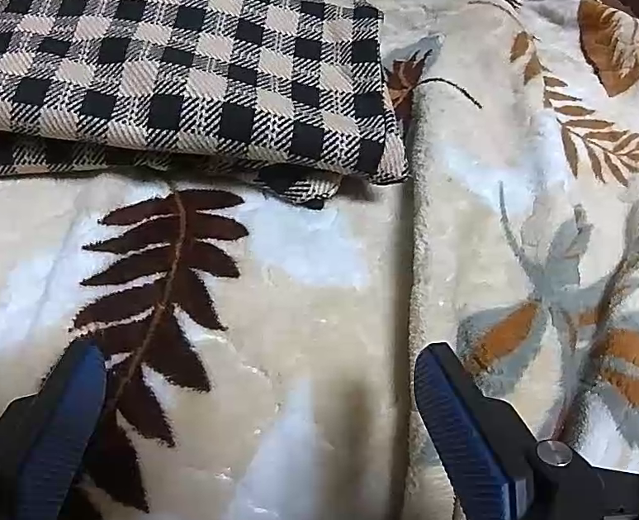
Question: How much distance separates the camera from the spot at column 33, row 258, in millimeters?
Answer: 159 millimeters

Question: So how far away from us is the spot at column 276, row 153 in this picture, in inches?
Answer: 7.1 inches

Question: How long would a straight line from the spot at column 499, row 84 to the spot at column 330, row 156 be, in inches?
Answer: 5.8 inches

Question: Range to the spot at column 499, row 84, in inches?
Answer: 10.7 inches

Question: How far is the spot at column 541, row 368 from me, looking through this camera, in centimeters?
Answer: 15.2 centimeters

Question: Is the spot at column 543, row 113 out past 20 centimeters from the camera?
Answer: Yes

